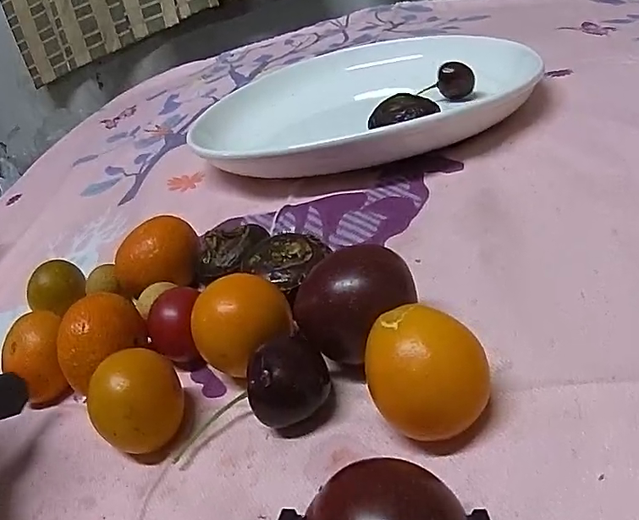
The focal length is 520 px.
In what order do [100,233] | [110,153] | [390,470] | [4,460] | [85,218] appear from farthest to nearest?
1. [110,153]
2. [85,218]
3. [100,233]
4. [4,460]
5. [390,470]

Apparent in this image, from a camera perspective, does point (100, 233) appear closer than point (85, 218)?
Yes

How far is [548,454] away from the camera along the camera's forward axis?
0.404 ft

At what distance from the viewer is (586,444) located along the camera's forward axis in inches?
4.77

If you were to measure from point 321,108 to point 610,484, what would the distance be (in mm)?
371

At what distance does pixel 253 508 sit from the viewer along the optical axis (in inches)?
5.55

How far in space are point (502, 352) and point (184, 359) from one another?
0.402 ft

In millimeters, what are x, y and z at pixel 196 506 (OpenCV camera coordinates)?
(-41, 75, 147)

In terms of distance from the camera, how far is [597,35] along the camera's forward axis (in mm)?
457

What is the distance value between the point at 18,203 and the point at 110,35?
0.864 meters

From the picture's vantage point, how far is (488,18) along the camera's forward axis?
1.953 feet

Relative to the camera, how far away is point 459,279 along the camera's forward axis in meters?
0.199

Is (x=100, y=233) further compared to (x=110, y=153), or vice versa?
(x=110, y=153)

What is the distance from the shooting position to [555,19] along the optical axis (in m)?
0.545

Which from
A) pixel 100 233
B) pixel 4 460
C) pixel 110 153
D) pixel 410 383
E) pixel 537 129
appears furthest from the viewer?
pixel 110 153

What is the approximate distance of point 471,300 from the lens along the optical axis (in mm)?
186

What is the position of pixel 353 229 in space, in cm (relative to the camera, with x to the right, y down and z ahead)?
(1.6, -1.4, 24.9)

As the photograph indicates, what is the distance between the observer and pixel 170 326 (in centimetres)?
20.1

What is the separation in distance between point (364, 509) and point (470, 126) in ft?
0.752

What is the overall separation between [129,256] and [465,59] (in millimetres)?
314

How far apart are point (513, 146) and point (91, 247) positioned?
0.288m

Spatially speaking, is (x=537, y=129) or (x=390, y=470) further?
(x=537, y=129)

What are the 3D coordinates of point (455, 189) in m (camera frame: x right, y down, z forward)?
(0.067, -0.037, 0.256)
